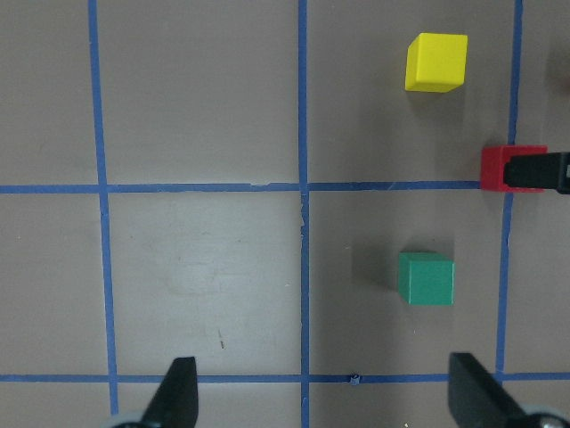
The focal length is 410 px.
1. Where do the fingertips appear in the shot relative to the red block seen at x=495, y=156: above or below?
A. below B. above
A. below
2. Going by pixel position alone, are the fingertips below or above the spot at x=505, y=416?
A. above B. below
A. above
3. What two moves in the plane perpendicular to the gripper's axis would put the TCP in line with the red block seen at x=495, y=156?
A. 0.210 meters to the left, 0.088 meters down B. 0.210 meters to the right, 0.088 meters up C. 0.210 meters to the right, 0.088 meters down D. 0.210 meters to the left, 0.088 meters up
B. 0.210 meters to the right, 0.088 meters up
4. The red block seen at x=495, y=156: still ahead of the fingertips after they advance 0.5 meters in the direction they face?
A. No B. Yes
A. No
